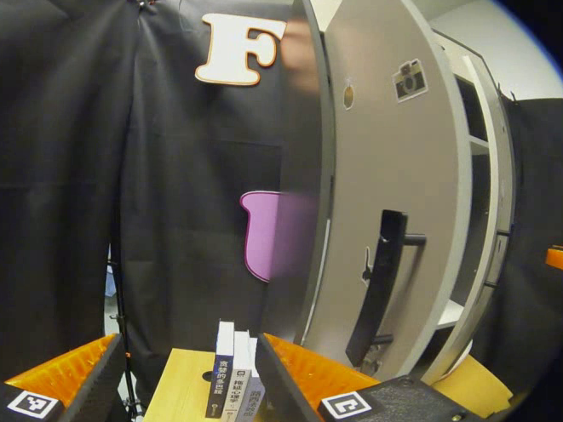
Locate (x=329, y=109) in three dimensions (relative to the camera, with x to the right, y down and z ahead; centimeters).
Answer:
(8.1, -17.0, 38.3)

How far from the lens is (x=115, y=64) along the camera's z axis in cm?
47.0

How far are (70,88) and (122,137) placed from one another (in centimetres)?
22.9

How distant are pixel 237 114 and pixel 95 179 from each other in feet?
1.35

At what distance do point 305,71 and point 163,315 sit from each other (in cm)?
80.9

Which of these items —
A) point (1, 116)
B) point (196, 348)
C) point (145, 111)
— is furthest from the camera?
point (196, 348)

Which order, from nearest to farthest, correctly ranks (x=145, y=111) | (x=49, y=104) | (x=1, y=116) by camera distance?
1. (x=1, y=116)
2. (x=49, y=104)
3. (x=145, y=111)

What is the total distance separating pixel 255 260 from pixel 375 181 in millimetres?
534

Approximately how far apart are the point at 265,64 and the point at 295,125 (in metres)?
0.29

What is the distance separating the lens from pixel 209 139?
26.92 inches

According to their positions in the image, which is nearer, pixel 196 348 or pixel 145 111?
pixel 145 111

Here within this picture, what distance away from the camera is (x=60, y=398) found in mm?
49

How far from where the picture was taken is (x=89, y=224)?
450 mm

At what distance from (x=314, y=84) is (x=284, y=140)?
0.900ft

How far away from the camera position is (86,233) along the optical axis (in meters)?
0.44

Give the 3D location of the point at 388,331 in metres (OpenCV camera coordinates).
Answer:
(0.104, 0.114, 0.207)

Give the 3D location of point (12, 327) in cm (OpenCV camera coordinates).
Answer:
(-36.5, 19.8, 20.9)

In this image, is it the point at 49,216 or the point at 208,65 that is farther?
the point at 208,65

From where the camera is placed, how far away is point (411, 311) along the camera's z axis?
0.19 metres

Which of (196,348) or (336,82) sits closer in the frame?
(336,82)

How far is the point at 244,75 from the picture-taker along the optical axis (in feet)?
2.17

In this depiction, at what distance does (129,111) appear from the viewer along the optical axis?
22.36 inches

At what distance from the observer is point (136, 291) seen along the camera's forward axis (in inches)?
25.05
